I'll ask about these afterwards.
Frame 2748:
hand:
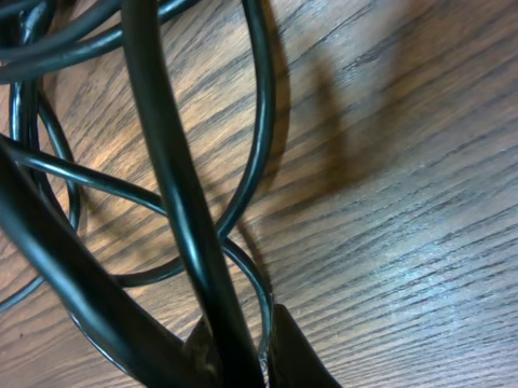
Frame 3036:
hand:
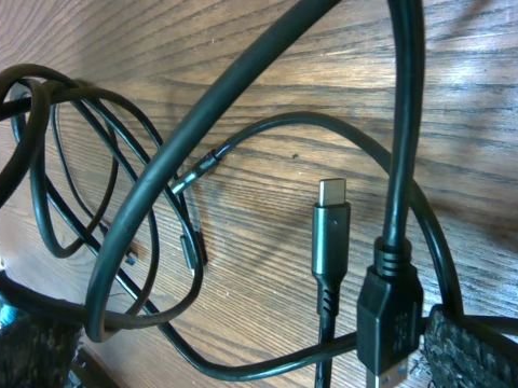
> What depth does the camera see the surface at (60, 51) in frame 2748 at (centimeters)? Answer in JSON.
{"estimate_cm": 9.9}
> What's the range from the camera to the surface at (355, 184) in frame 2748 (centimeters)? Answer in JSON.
{"estimate_cm": 9.9}
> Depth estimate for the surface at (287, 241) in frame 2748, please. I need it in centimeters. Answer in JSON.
{"estimate_cm": 11.6}
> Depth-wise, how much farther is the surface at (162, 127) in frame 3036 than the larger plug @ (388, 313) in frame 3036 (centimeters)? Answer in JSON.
{"estimate_cm": 12.9}
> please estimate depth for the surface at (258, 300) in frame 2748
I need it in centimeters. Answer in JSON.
{"estimate_cm": 12.8}
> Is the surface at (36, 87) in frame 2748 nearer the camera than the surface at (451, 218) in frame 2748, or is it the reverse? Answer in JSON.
{"estimate": "surface at (451, 218) in frame 2748"}
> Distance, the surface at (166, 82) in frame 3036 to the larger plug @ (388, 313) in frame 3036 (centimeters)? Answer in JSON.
{"estimate_cm": 16.9}
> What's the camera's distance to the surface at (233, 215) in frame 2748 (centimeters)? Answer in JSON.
{"estimate_cm": 11.1}
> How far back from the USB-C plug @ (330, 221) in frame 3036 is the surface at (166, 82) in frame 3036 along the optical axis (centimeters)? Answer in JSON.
{"estimate_cm": 9.9}
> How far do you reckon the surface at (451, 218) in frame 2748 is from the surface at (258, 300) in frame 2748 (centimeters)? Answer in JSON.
{"estimate_cm": 7.0}
